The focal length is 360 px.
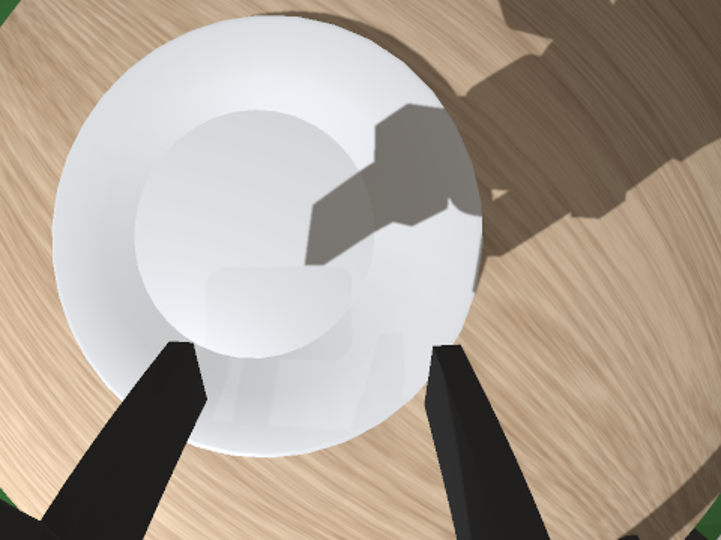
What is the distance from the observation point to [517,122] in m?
0.163

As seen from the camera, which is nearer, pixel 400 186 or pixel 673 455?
pixel 400 186

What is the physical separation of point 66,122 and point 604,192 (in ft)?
1.040

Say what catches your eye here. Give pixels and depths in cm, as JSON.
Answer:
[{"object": "plate", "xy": [271, 230], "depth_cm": 15.5}]

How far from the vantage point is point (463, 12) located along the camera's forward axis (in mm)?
158

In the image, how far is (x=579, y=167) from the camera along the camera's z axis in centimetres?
16.6

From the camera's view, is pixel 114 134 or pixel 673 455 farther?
pixel 673 455

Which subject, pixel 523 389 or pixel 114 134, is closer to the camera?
pixel 114 134

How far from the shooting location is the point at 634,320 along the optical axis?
0.174m

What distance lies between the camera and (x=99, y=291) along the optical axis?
14.2 centimetres

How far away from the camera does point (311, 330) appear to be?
6.23 inches

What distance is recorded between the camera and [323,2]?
0.153 meters

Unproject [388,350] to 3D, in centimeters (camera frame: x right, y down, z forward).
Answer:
(1.2, 3.5, 15.1)

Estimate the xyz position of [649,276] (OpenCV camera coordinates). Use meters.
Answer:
(0.183, 0.004, 0.173)

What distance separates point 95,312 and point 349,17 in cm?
20.0

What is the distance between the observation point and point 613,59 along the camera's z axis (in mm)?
164

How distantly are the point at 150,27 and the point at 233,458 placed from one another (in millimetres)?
250

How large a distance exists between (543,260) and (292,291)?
0.126 metres
